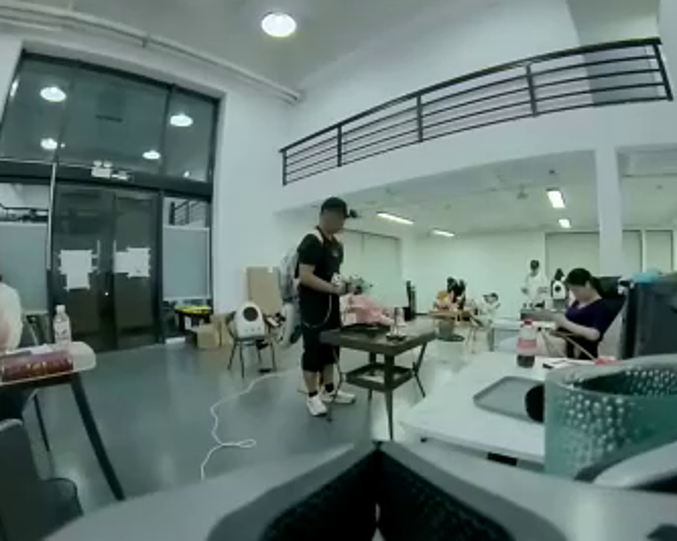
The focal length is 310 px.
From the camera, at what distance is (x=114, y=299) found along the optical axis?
4.10 metres

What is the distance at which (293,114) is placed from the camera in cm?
601.7

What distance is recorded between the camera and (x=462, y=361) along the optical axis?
13.129 feet

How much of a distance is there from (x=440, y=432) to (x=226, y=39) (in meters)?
6.11

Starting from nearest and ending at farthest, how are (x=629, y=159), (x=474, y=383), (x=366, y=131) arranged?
(x=474, y=383), (x=629, y=159), (x=366, y=131)

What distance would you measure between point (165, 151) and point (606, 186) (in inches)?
239.66

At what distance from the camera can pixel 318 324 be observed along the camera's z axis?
7.059 ft

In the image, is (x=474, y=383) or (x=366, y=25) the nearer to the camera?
(x=474, y=383)

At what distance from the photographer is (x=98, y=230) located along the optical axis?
156.23 inches

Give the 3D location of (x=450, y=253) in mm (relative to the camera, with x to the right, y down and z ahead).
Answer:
(2564, -419, 6740)

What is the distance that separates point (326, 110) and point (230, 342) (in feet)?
14.28

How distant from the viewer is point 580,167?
10.302ft

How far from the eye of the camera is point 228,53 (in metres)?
4.76

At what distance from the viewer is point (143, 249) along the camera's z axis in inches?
175.44

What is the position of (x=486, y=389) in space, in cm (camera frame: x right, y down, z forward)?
(37.9, 30.6, 69.5)

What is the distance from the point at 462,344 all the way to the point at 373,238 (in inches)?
132.00

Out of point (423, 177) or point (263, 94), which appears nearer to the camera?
point (423, 177)

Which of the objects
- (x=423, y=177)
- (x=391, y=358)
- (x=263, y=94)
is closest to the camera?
(x=391, y=358)

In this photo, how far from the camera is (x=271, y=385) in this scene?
2.83 m

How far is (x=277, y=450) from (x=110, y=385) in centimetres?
227.1

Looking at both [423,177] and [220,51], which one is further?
[220,51]

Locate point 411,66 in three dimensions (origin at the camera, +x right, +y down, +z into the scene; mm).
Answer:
(1034, -3095, 4077)

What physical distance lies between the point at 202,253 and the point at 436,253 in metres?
5.00
